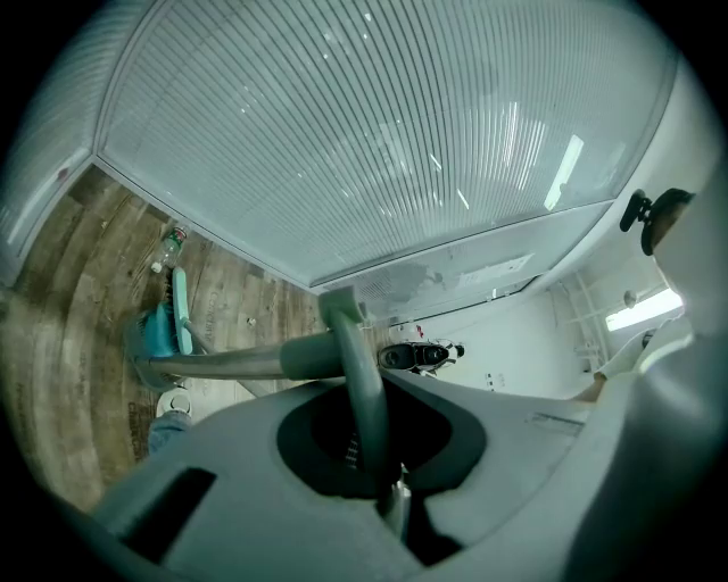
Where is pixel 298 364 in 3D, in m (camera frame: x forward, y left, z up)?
(0.093, 0.041, -0.045)

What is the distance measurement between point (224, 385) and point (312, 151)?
848 mm

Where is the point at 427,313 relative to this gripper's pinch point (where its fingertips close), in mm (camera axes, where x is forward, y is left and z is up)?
(2592, -964, -330)

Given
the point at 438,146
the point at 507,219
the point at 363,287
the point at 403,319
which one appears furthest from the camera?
the point at 403,319

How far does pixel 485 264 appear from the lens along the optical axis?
3.825ft

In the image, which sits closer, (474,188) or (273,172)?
(273,172)

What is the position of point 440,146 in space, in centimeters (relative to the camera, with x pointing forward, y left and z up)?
(42.6, -23.3, 45.9)

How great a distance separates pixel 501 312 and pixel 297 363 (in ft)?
11.140

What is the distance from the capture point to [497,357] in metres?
2.369

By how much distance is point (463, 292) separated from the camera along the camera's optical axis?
1715 millimetres

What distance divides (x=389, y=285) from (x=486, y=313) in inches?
90.84

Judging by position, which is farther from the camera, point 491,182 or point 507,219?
point 507,219

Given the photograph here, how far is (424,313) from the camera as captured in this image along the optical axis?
8.772 feet

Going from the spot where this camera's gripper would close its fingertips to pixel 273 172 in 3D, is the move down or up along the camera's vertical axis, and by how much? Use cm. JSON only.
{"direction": "up", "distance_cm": 42.5}

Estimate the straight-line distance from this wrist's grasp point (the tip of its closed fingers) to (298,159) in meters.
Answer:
0.585

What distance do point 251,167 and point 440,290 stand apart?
1599 millimetres

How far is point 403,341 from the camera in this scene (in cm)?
276.7

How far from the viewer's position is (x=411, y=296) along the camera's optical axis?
5.174 ft

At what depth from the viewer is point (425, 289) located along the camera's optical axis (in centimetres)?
148.1

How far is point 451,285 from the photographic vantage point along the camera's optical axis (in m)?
1.486

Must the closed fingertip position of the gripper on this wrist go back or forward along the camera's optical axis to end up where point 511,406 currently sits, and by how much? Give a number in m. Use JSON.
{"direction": "back", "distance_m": 0.065}

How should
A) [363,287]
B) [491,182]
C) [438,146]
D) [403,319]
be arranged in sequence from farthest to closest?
[403,319], [363,287], [491,182], [438,146]

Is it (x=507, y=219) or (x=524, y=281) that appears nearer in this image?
(x=507, y=219)

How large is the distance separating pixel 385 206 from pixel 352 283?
0.663 meters

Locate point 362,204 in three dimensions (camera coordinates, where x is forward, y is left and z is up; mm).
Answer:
(621, 21, 333)

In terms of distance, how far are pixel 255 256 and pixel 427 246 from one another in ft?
2.925

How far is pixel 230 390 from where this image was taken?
48.8 centimetres
